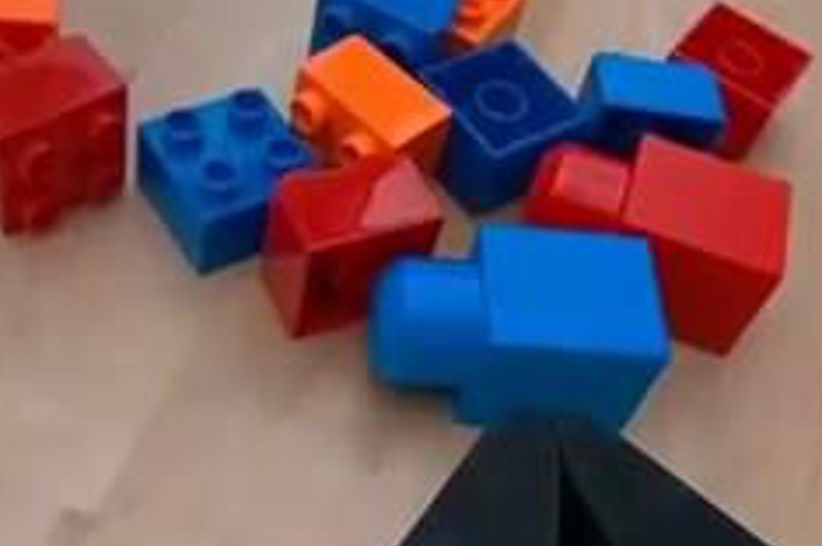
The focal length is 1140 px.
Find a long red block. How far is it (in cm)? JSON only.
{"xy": [683, 197], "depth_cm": 25.7}
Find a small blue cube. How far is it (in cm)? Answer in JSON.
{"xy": [218, 148], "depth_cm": 25.0}
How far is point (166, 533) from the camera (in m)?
0.21
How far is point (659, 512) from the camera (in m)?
0.08
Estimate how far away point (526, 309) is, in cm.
22.7
